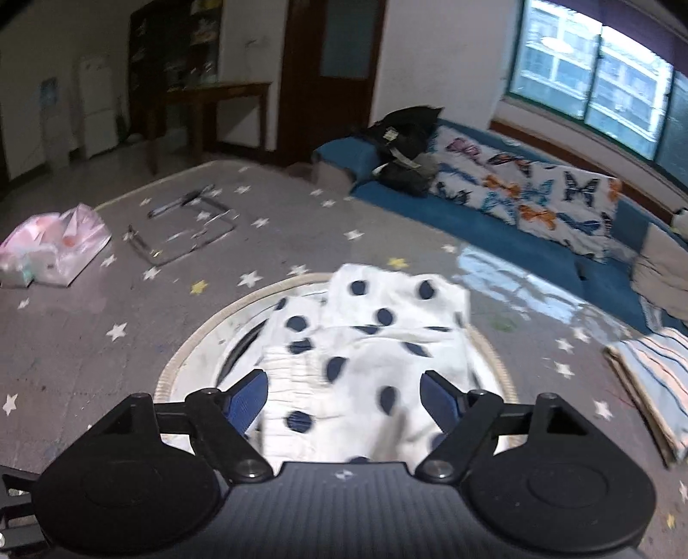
[request] Okay, pixel x=548, y=240 versus pixel x=118, y=273: which one's closer to the camera?
[reply] Pixel x=118, y=273 is the nearer one.
[request] Tell me the distance from the camera to pixel x=426, y=191. (Unit: feet) No need to be exact.
[reply] The camera is 5 feet from pixel x=426, y=191.
[request] What depth would a depth sensor at the camera report for pixel x=589, y=213? (Unit: feet) No need to be exact.
[reply] The depth is 4 feet.
[request] What's the 3D distance pixel x=411, y=150 to pixel x=240, y=213? (Unit: feet) No need to be exact.
[reply] I get 4 feet.
